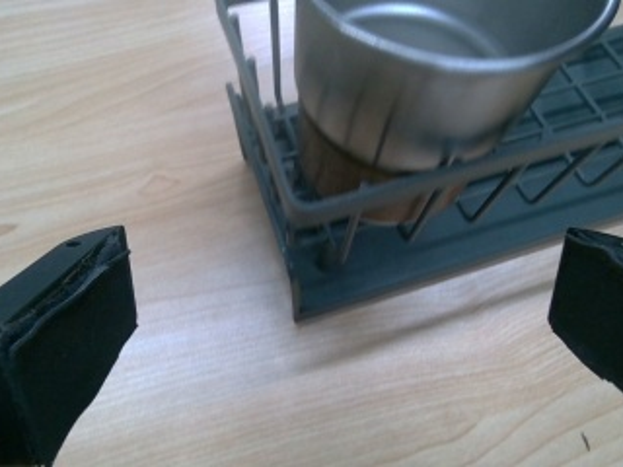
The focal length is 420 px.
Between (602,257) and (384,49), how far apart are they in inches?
2.25

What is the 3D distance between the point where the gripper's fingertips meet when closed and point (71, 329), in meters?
0.07

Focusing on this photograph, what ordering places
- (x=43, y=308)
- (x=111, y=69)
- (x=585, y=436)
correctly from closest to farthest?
(x=43, y=308), (x=585, y=436), (x=111, y=69)

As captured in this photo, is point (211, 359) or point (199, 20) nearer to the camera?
point (211, 359)

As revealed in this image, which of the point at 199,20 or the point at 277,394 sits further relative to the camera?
the point at 199,20

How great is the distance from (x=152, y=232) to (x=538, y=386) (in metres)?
0.19

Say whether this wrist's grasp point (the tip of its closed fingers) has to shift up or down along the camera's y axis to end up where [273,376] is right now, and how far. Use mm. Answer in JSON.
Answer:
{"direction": "down", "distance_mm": 60}

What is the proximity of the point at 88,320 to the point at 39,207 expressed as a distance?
0.584 ft

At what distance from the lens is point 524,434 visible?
17.7 cm

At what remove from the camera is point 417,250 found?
0.635 feet

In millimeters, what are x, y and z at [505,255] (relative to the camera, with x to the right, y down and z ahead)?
(93, 11, 206)

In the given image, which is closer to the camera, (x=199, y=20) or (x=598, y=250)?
(x=598, y=250)

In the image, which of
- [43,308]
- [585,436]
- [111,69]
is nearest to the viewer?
[43,308]

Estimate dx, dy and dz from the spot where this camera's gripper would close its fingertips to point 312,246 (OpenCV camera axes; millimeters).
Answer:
(-6, 4, 73)

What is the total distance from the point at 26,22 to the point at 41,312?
0.30m

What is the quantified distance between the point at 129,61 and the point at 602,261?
0.893ft

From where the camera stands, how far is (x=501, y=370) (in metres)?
0.19

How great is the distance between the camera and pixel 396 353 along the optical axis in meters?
0.19

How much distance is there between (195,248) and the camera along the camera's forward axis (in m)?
0.21

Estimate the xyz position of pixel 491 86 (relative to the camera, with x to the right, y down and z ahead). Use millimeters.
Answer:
(38, -31, 91)

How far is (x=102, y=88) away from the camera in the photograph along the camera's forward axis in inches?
9.83

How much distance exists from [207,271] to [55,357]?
13.8 cm

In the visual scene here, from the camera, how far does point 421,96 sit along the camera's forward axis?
9.4 cm

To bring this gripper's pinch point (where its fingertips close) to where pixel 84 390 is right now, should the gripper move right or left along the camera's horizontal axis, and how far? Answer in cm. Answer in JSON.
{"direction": "left", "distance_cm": 4.6}

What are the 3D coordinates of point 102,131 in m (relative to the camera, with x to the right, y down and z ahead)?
(-0.119, -0.058, 0.236)

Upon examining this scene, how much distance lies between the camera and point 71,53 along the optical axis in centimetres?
26.1

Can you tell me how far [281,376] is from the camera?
18.3 cm
